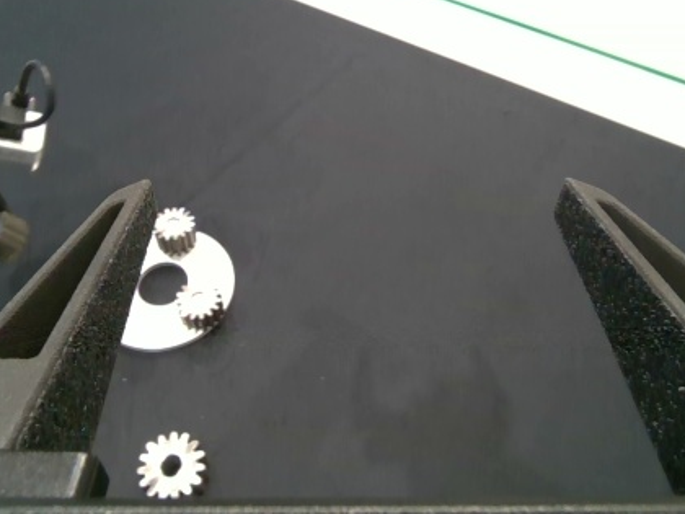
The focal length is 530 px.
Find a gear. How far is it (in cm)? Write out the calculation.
Location: (172, 467)
Edges: (142, 465), (204, 465)
Span in the image = 204 - 142 = 62 px
True span ≈ 4.9 cm
Depth = focal length * true span / span in the image = 530 * 4.9 / 62 = 41.9 cm
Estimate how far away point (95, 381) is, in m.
0.09
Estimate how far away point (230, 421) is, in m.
0.45
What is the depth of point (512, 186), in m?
0.62
